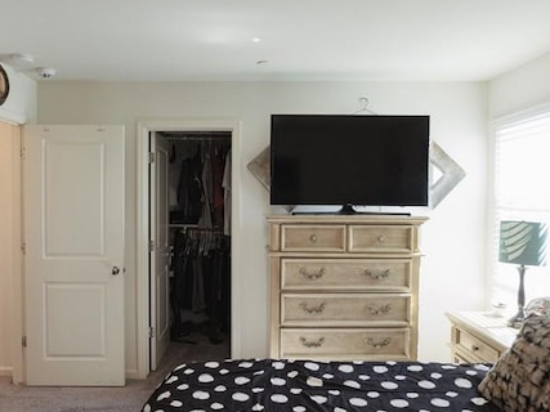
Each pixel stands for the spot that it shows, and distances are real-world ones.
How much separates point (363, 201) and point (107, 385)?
7.97 ft

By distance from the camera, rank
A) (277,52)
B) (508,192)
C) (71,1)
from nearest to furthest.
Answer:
(71,1) → (277,52) → (508,192)

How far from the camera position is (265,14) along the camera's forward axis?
1.96m

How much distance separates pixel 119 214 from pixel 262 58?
5.23 ft

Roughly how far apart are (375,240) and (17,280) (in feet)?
9.03

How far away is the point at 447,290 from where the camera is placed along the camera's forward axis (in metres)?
3.29

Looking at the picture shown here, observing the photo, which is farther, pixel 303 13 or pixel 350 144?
pixel 350 144

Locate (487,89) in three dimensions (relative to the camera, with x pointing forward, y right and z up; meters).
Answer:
(3.25, 1.66, 0.92)

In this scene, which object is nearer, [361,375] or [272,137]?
[361,375]

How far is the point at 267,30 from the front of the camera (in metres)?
2.16

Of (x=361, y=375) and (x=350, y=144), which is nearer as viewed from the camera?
(x=361, y=375)

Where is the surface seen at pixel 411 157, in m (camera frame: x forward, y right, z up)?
(2.97, 0.98, 0.35)

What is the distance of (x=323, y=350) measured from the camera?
2.78 m

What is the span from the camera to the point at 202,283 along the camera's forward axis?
400 cm

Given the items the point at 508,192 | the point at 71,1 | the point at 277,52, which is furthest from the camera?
the point at 508,192

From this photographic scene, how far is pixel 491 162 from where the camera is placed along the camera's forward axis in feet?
10.6

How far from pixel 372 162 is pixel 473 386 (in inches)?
64.4

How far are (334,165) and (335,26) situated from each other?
1044 millimetres

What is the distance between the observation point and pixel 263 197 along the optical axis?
316 centimetres

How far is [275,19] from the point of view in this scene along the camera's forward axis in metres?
2.03

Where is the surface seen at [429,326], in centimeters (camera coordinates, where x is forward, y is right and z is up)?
(331, 123, -96)

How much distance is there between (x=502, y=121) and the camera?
303 cm

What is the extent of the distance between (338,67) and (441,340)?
229 cm
